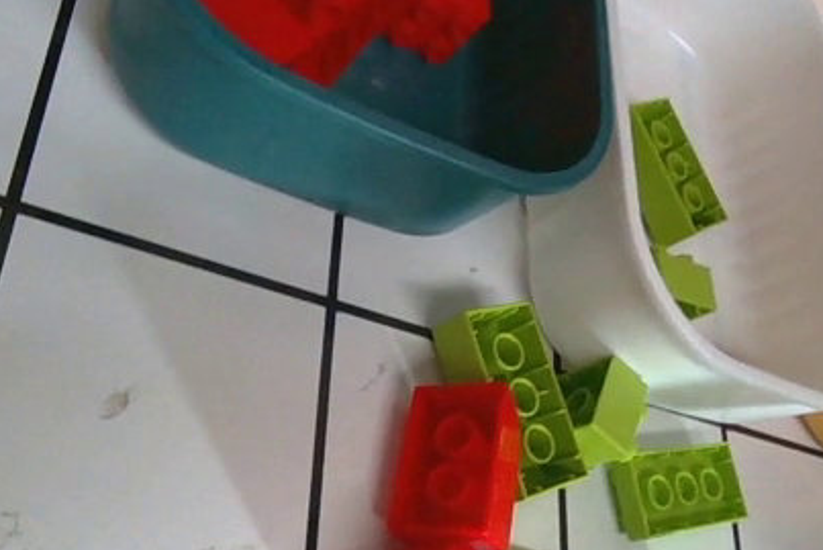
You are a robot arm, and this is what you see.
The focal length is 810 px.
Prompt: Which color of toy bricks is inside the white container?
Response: Green toy bricks are inside the white container.

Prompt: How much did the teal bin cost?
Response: I can't tell the teal bin's price from this photo.

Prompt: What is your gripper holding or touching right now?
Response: Nothing that I can see

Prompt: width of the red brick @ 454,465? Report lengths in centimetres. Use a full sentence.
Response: The red brick @ 454,465 is approximately 3.8 cm in width.

